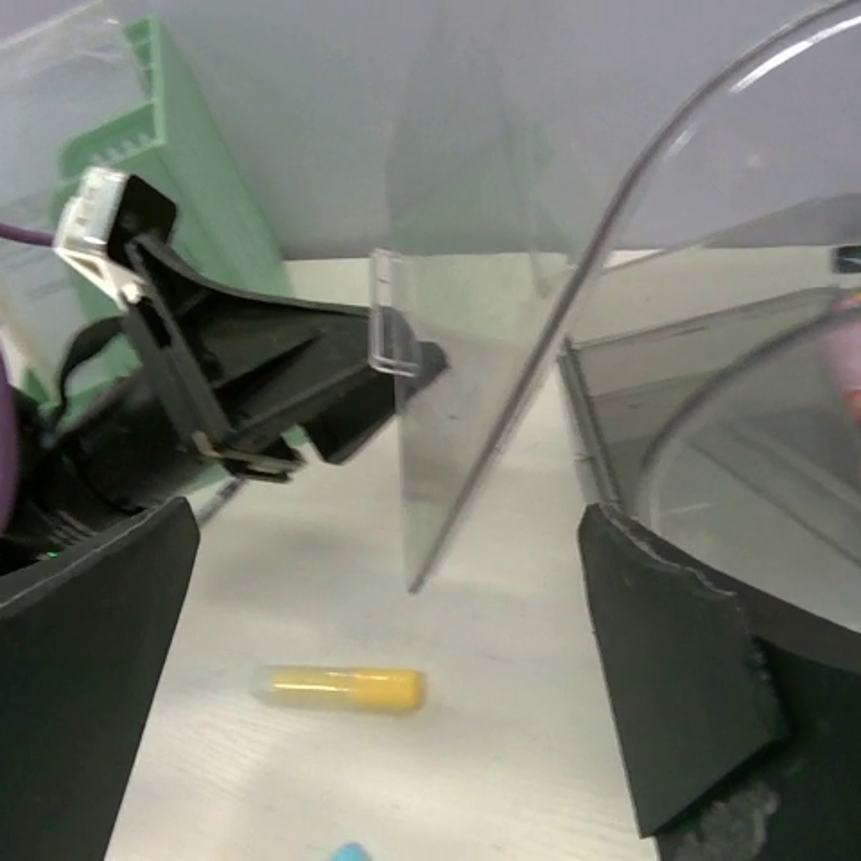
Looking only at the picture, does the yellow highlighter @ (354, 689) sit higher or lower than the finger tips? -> The yellow highlighter @ (354, 689) is lower in the picture.
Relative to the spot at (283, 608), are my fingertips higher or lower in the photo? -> The fingertips are higher in the photo.
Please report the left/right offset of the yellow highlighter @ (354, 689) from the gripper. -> I'd say 33 mm to the left.
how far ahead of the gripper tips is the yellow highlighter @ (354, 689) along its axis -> I'd say 74 mm.
